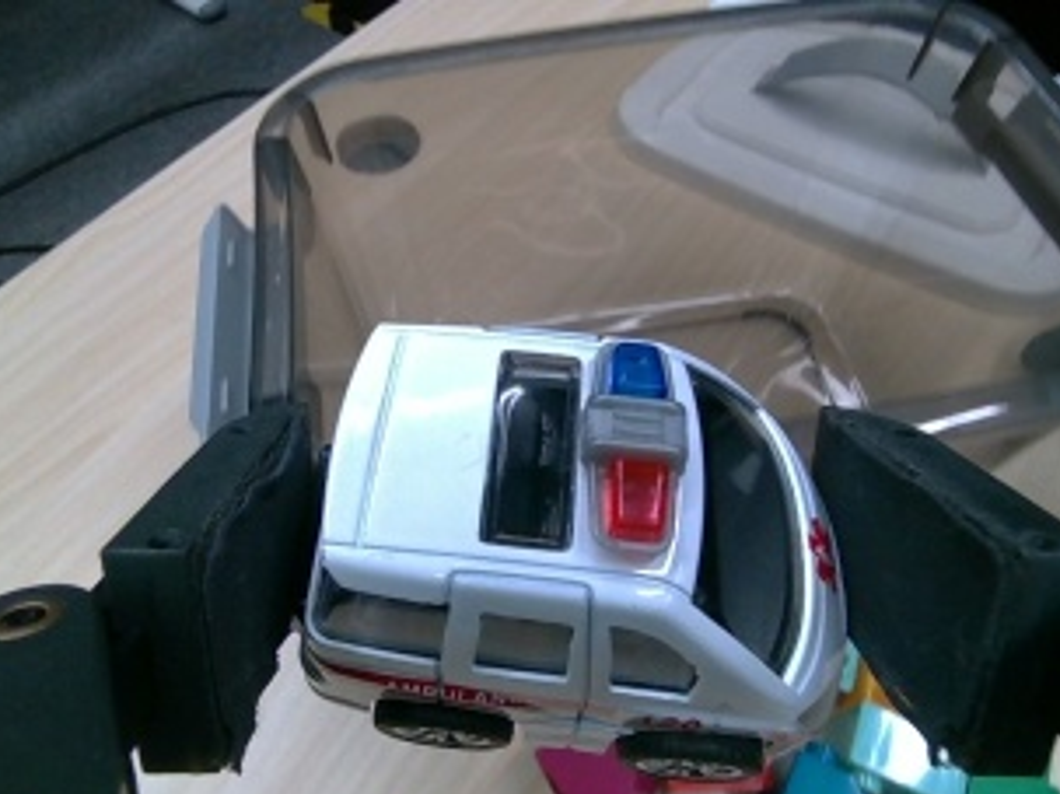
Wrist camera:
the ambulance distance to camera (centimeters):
8
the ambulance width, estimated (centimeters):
6
